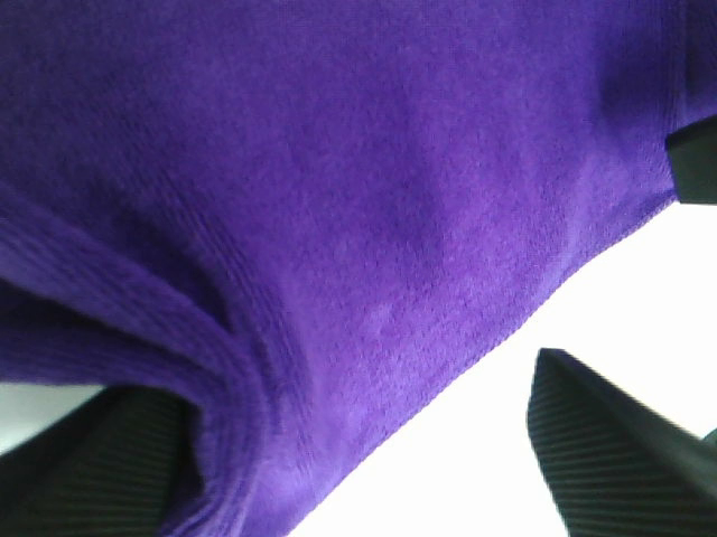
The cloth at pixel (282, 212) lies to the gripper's left.
